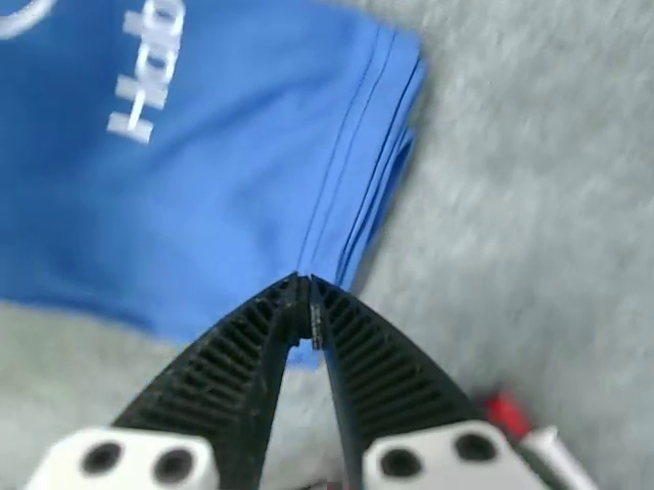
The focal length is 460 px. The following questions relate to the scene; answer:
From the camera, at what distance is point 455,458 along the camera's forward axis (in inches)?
2.90

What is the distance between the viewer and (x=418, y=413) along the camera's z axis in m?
0.086

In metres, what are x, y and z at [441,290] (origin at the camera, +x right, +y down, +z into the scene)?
(0.056, 0.025, 0.215)

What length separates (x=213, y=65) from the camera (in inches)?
7.05

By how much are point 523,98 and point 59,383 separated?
0.886 feet

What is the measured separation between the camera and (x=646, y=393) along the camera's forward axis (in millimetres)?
237

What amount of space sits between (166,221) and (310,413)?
13.1cm

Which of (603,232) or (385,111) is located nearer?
(385,111)

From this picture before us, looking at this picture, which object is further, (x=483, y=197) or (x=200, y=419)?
(x=483, y=197)

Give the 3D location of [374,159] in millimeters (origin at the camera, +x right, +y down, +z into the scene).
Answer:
(21, -31, 182)

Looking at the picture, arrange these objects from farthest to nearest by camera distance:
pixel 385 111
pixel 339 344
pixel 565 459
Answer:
pixel 565 459 → pixel 385 111 → pixel 339 344

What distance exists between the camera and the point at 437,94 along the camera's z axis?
0.178m

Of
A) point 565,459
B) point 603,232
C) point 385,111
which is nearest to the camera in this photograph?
point 385,111

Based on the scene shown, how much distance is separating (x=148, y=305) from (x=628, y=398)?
24.8 cm

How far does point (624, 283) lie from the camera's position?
0.683 ft

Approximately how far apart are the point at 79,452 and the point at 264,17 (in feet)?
0.493

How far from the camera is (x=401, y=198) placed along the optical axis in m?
0.197

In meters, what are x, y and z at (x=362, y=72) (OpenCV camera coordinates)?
(0.015, -0.062, 0.174)

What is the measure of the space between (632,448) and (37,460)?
0.350 meters

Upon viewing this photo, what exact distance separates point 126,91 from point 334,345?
142mm

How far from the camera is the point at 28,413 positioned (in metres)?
0.269

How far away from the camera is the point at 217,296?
0.220 m

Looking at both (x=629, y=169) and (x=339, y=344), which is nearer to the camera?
(x=339, y=344)
